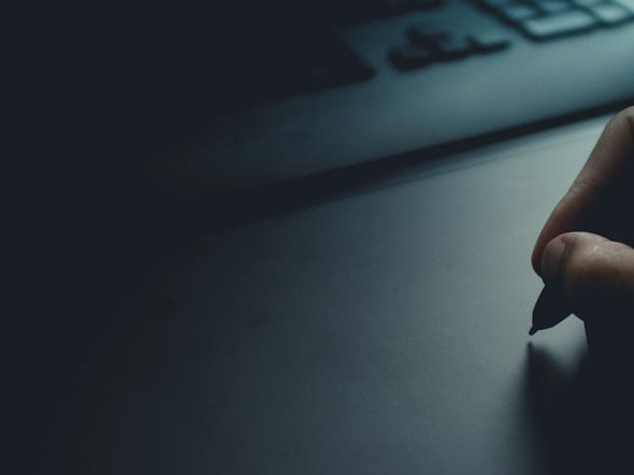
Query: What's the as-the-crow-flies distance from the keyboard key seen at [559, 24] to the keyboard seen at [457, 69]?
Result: Approx. 6.8 cm
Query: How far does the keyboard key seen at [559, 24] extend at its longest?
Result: Approx. 3.7 cm
